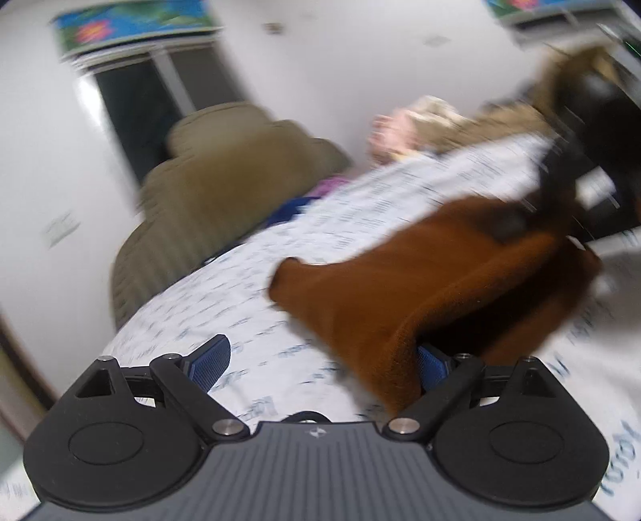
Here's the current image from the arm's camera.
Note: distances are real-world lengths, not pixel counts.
Q: Next, the distance between point (192,114) and point (436,356).
A: approximately 178.6cm
Q: Next, the distance between point (265,361) and point (98,227).
A: approximately 125.9cm
Q: Next, the distance between point (167,262) and point (101,156).
A: approximately 65.0cm
